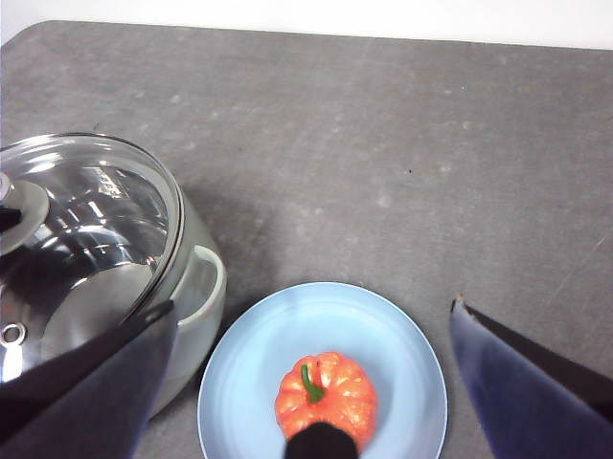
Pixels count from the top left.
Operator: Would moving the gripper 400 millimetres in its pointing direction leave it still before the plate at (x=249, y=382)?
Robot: no
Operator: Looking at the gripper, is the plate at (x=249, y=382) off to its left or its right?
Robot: left
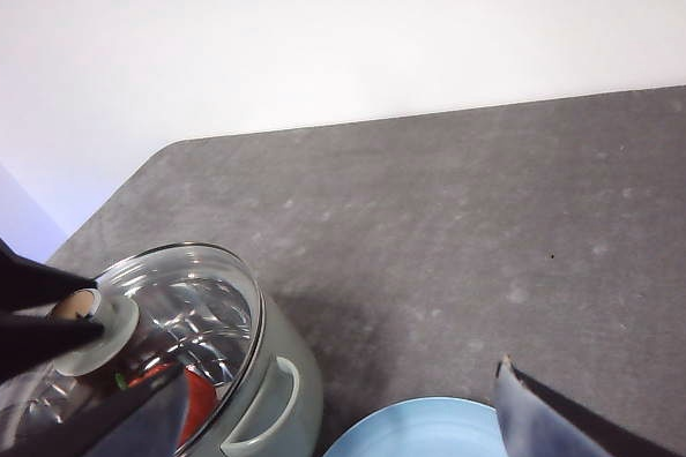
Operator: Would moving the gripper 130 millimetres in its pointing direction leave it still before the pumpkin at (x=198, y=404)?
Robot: yes
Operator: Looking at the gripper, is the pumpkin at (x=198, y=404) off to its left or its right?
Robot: left
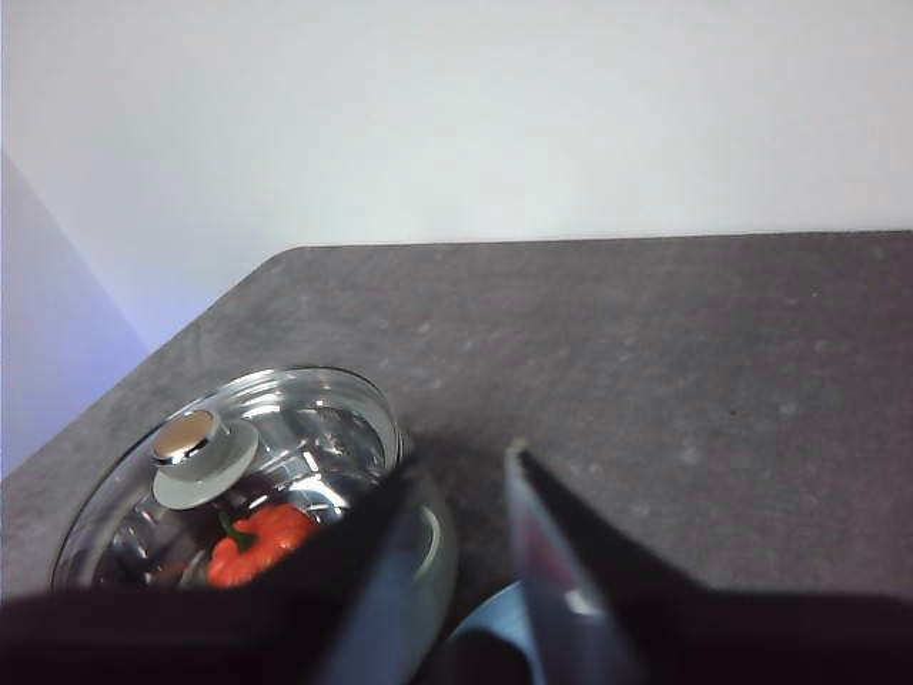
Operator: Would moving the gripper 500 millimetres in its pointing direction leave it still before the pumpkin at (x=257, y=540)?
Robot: no
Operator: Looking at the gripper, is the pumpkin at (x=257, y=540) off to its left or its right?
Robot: left
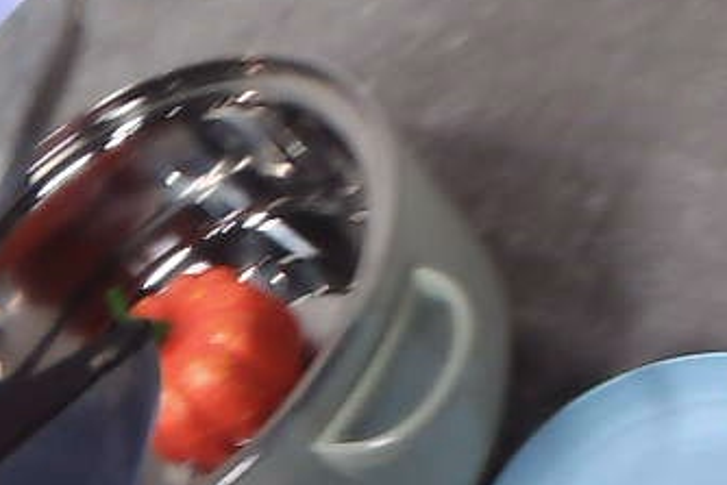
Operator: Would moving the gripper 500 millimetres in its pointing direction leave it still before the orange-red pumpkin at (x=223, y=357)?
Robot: no
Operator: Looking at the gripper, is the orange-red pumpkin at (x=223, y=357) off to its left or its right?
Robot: left
